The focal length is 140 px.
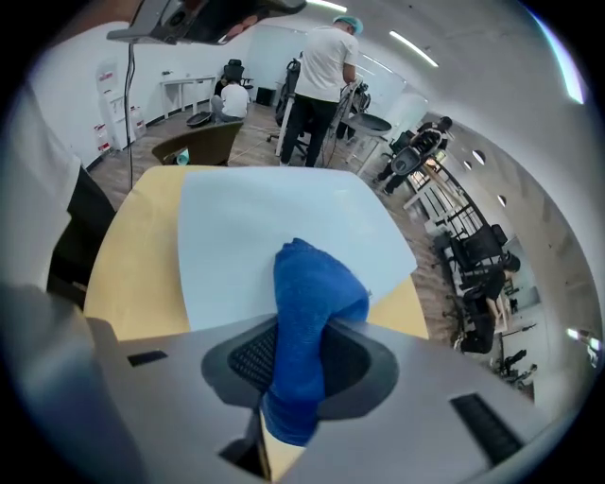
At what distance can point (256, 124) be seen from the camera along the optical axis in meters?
2.15

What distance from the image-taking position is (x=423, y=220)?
2376mm

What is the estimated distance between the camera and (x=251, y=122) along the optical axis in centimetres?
214.1

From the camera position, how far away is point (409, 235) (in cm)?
184.5

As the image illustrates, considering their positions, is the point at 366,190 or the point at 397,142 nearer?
the point at 366,190

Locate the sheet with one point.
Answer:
(275, 218)

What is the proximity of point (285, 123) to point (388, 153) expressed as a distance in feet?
13.84

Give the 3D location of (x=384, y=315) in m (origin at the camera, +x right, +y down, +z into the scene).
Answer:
(0.144, 0.130, 0.221)

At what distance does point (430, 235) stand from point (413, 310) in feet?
9.53

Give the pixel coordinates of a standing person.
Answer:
(321, 77)

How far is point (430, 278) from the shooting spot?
1.55m

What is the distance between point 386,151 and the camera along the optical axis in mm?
3864

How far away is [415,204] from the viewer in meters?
2.66

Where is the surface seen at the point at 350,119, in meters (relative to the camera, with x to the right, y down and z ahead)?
(0.494, -1.338, 1.215)

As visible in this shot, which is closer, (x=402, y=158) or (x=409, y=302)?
(x=409, y=302)

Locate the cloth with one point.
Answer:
(312, 294)

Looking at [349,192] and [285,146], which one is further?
[285,146]

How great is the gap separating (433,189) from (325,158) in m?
2.90

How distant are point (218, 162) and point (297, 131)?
3.278ft

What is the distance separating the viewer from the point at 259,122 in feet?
7.32
